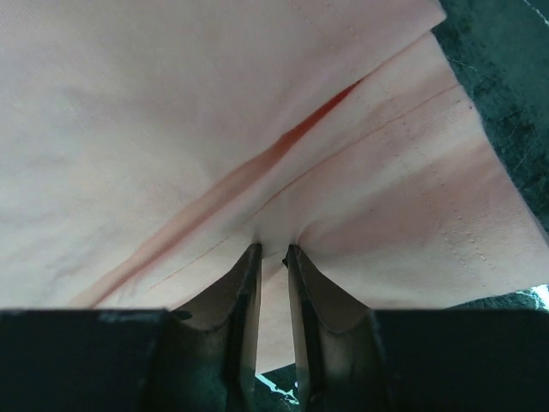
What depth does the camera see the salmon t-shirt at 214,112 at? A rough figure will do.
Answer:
123 mm
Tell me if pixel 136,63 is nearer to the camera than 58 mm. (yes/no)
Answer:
No
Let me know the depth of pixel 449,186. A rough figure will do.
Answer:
127 mm
